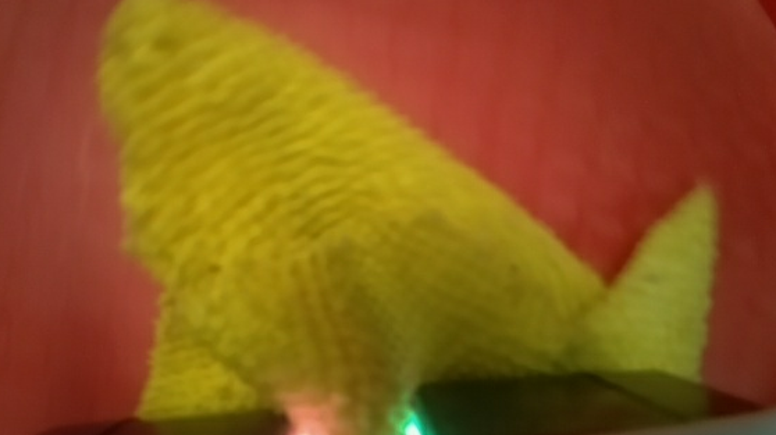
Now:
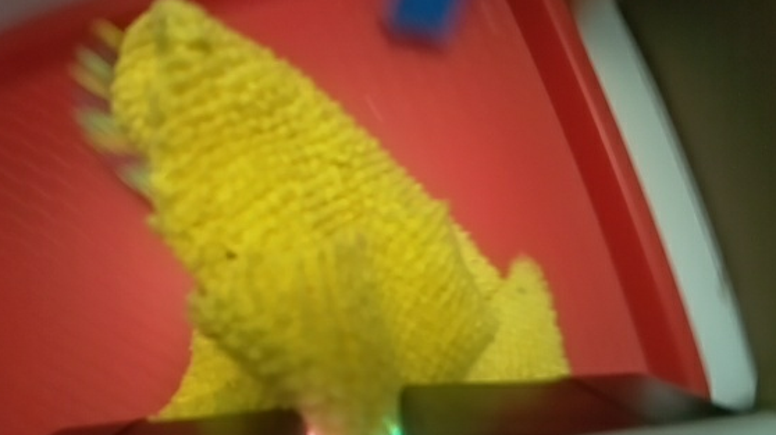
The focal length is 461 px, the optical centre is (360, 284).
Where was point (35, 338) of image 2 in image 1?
out of view
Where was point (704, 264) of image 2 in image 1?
out of view
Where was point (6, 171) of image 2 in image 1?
out of view
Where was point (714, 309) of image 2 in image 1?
out of view
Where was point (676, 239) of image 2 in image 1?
out of view
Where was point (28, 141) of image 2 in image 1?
out of view
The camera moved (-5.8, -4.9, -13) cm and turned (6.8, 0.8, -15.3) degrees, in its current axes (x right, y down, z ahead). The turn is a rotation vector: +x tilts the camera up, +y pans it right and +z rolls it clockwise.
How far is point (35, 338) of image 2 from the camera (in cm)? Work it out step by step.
Same point in image 1: out of view, so can't triangulate
Estimated depth ≈ 20.5 cm
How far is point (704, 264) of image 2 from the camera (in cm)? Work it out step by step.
Same point in image 1: out of view, so can't triangulate
Estimated depth ≈ 22.8 cm
